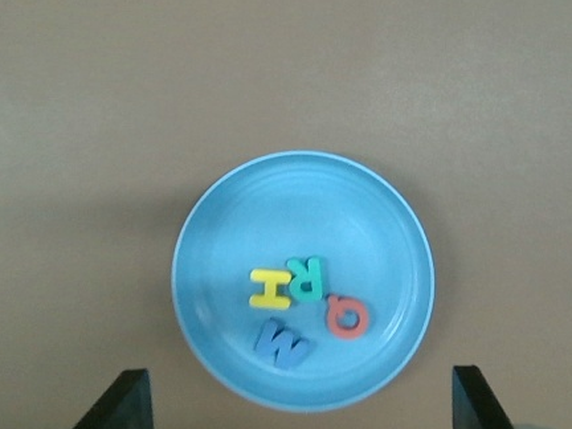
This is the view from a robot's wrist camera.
checking depth order, the spot at pixel (567, 69) or the spot at pixel (48, 188) nearer the camera? Tell me briefly.
Answer: The spot at pixel (567, 69) is closer.
At what distance from the camera does the spot at pixel (524, 338) appear? Tell me briefly.
Answer: I'd say 39.2 centimetres.
What's the range from the camera to the blue plate seen at (307, 200)? Tell me briefly.
Answer: Close to 39.9 centimetres.
What is the distance between the camera and the spot at pixel (523, 246)? Tell me briefly.
Answer: I'd estimate 38.5 centimetres.
If I'm looking through this camera, how far away is the spot at pixel (523, 428)? Tell me briefly.
Answer: Maybe 40.1 centimetres.
Report the depth value at the spot at pixel (466, 32). Tell me briefly.
Answer: It's roughly 37.4 centimetres from the lens.
I want to know how far the spot at pixel (49, 110) is from the camera. Tell me briefly.
Answer: I'd estimate 42.8 centimetres.
Estimate how far the spot at pixel (567, 69) lies from the blue plate seen at (307, 200) in the physical scene. Tell me briefly.
Answer: Looks like 22.3 centimetres.
